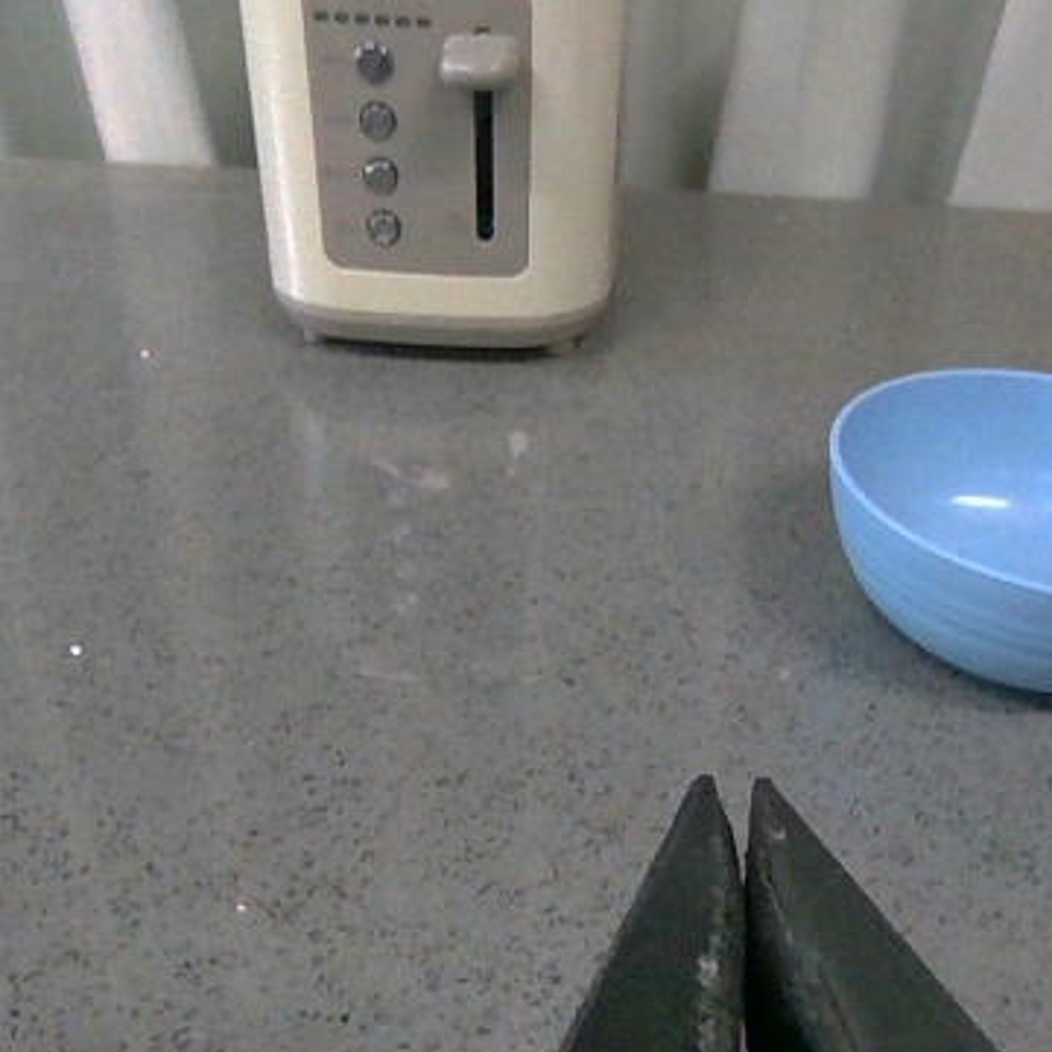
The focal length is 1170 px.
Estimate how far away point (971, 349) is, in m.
0.565
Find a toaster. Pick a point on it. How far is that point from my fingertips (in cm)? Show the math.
Where the fingertips would meet: pixel (709, 821), depth ~ 10.2 cm
Toaster: pixel (431, 103), depth ~ 44.8 cm
Forward = object depth - fingertip depth = 44.8 - 10.2 = 34.6 cm
Right of the fingertips ~ -7.7 cm
Down from the fingertips ~ -20.3 cm
Straight-line distance = sqrt(forward**2 + right**2 + down**2) = sqrt(34.6**2 + (-7.7)**2 + (-20.3)**2) = 40.8 cm
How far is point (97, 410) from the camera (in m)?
0.476
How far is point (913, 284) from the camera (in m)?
0.642
